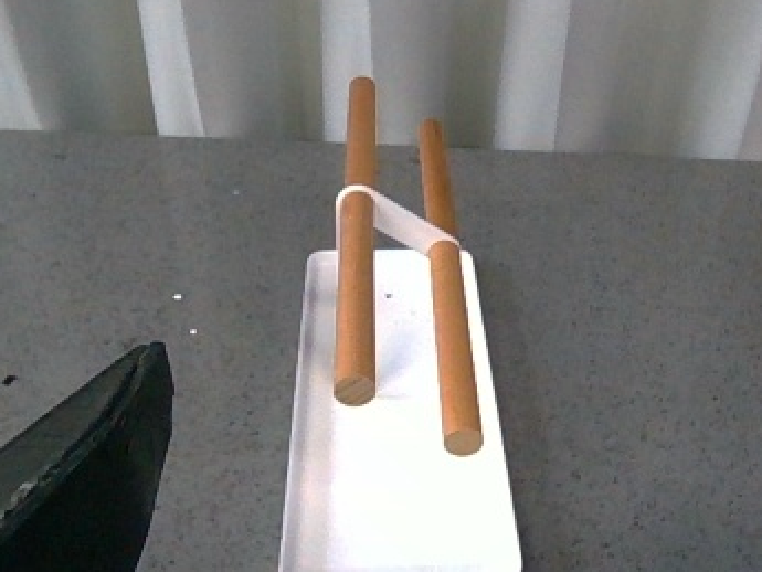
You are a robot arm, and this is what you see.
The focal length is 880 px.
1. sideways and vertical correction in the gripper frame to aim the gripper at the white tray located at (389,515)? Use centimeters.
3.3 to the left, 27.0 down
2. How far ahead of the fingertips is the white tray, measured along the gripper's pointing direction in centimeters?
20.8
